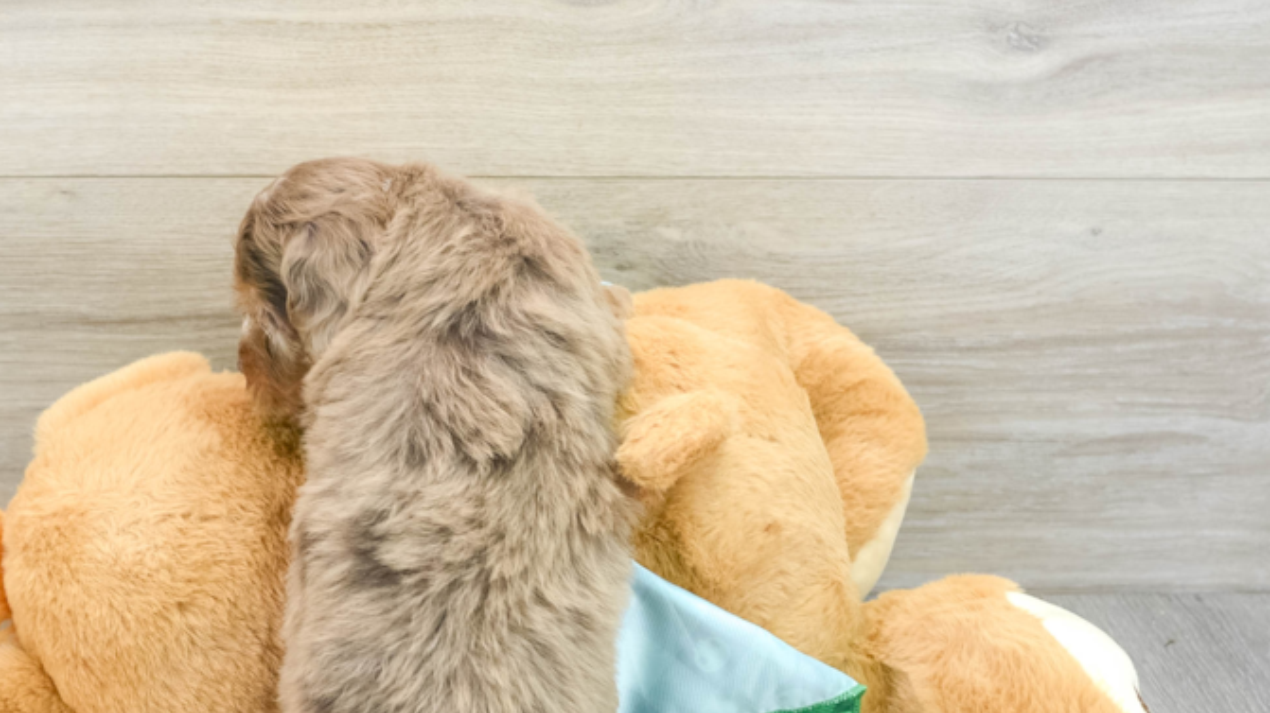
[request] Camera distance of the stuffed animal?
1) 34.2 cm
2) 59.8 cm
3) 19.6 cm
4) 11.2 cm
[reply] 2
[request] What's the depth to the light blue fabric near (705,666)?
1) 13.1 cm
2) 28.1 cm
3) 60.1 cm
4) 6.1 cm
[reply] 3
